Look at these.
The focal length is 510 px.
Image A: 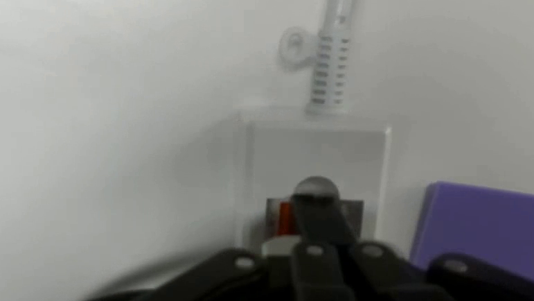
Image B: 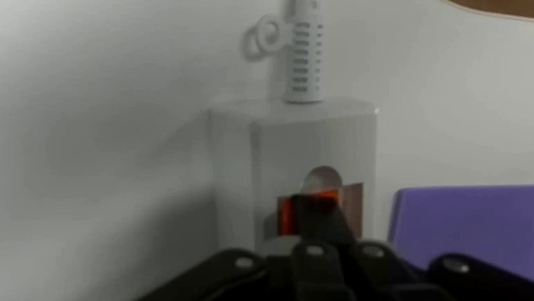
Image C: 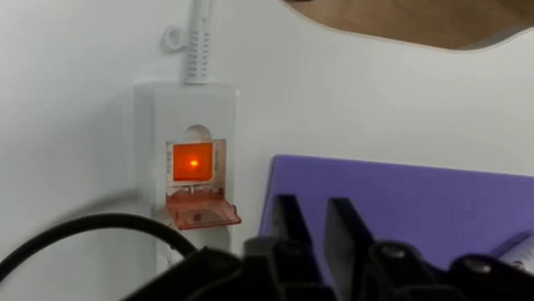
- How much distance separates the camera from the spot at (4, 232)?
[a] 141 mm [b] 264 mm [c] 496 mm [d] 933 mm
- [b]
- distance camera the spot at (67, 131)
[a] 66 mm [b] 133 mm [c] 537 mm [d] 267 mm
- [d]
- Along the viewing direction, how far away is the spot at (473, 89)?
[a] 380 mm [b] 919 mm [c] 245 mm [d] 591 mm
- [a]
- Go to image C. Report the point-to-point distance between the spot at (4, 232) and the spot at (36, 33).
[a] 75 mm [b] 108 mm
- [b]
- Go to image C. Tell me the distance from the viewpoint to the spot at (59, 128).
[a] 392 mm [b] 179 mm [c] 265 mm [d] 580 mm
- [c]
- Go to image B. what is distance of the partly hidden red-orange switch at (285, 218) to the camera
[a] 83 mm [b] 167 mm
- [b]
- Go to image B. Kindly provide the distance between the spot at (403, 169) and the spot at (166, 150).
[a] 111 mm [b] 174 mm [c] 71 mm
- [a]
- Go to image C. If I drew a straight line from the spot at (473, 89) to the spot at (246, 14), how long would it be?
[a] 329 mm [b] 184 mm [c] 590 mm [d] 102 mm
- [b]
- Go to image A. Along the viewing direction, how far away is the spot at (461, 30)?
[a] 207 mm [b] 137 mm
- [a]
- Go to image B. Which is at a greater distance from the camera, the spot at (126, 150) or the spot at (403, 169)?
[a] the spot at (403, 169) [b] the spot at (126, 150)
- [a]
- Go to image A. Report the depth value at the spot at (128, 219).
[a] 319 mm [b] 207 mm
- [b]
